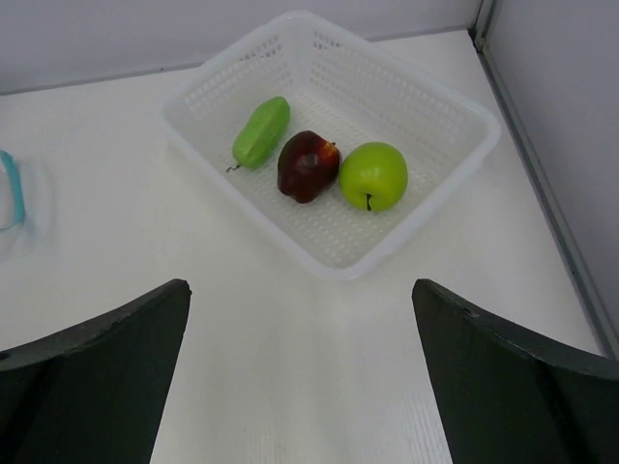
Question: How far is it, along the gripper's heading, from the fingertips to the red apple at pixel (x=308, y=164)?
[1] 6 in
[2] 4 in
[3] 10 in
Answer: 3

Question: What's the forward offset of the green apple at pixel (x=374, y=171) from the fingertips along the tool axis?
[1] 10 in
[2] 5 in
[3] 2 in
Answer: 1

Question: Left/right offset of the green apple at pixel (x=374, y=171) with respect to the end effector?
[1] 3 in left
[2] 3 in right
Answer: 2

